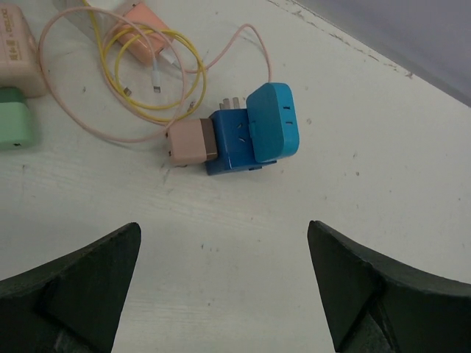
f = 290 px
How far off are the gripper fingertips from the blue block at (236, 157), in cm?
Roughly 13.2 cm.
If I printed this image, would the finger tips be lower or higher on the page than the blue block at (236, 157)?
Lower.
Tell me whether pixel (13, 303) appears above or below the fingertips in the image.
Below.
